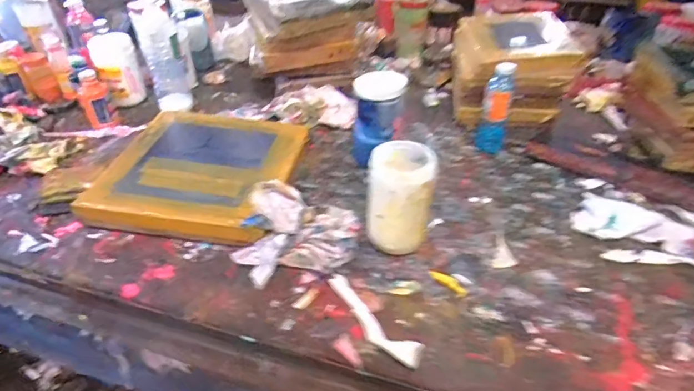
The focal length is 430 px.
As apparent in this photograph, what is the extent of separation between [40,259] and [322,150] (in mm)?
538

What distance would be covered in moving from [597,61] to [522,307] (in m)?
0.897

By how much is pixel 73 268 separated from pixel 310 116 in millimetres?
565

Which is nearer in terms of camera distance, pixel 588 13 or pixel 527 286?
pixel 527 286

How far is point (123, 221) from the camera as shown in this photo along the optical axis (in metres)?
0.722

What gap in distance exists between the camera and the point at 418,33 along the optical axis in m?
1.347

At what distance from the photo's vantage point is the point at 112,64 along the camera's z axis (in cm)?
105.1

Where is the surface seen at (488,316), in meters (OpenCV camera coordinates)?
(0.202, 0.172, 0.617)

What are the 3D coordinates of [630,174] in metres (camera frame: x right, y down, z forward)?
(0.563, -0.042, 0.860)

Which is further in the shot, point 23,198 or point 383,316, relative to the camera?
point 23,198

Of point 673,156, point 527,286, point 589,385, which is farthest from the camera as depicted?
point 673,156

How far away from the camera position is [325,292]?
2.120ft

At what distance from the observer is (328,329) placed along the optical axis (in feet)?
1.995

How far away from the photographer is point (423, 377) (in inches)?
21.61

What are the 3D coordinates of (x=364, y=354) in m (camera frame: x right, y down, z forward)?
(0.023, 0.211, 0.577)

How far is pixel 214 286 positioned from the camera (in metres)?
0.661

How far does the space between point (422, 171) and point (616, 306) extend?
0.349 m

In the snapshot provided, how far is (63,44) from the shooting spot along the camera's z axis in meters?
1.120

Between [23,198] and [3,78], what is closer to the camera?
[23,198]

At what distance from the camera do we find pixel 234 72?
4.129 ft

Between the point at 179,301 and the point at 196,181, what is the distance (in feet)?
0.751

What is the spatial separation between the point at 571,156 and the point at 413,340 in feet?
1.836

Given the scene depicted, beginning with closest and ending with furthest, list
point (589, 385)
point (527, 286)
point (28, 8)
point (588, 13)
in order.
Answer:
point (589, 385)
point (527, 286)
point (28, 8)
point (588, 13)
